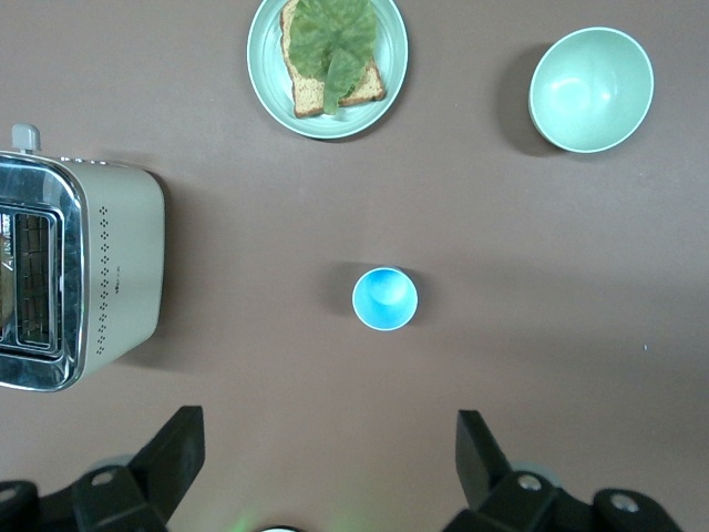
For a person standing opposite the camera and facing it, which side of the toaster is the sky-blue cup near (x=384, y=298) on from their point of view, right or left?

Left.

To push the toaster toward the sky-blue cup, which side of the toaster does my hand go on, left or right, from the camera's view?

Left.

